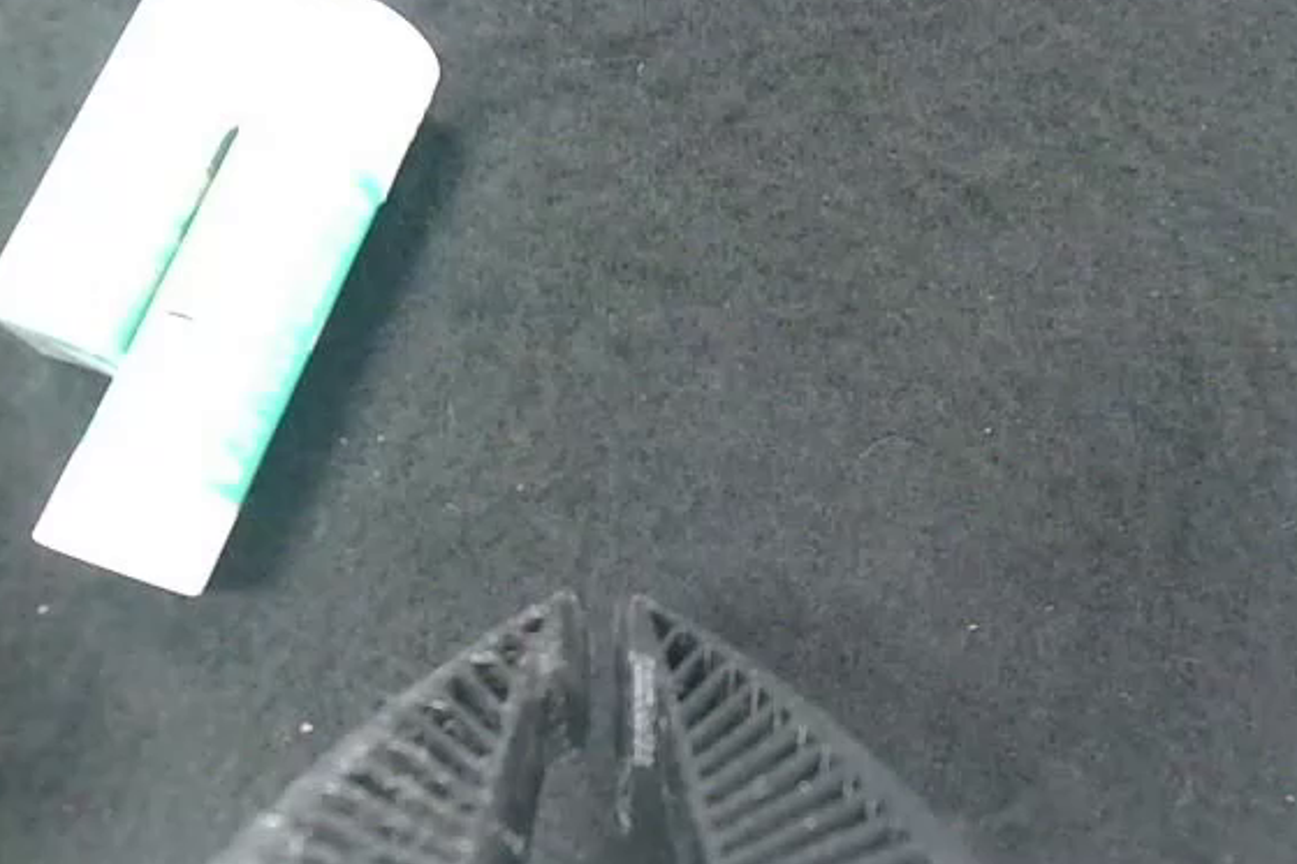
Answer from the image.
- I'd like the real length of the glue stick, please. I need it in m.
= 0.082
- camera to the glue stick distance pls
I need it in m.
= 0.134
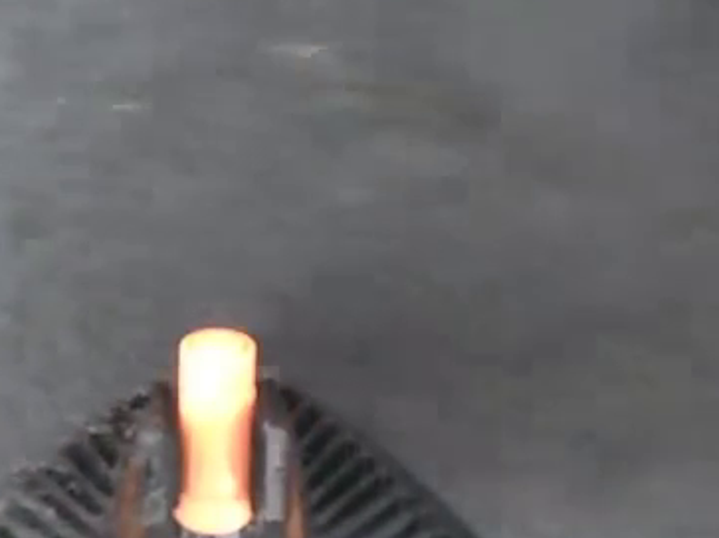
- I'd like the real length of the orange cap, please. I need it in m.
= 0.030
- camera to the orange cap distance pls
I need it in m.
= 0.124
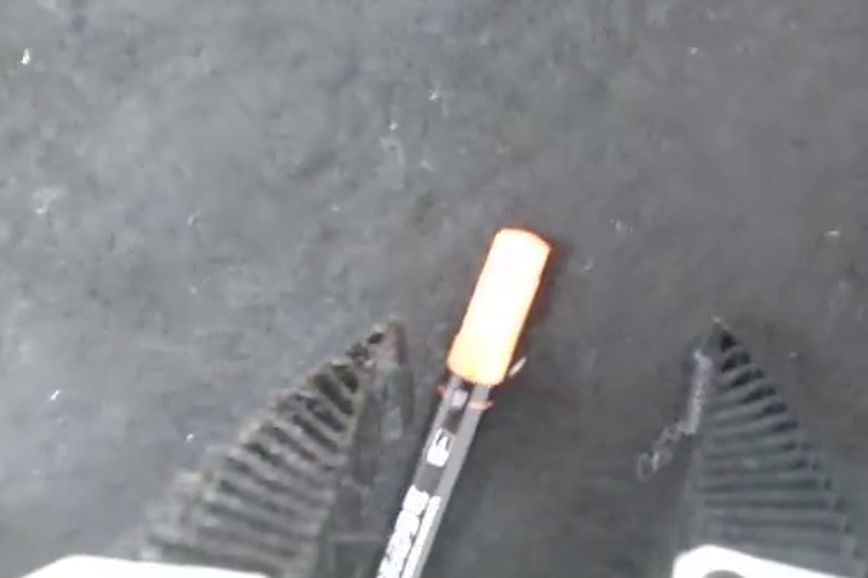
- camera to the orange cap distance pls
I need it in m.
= 0.134
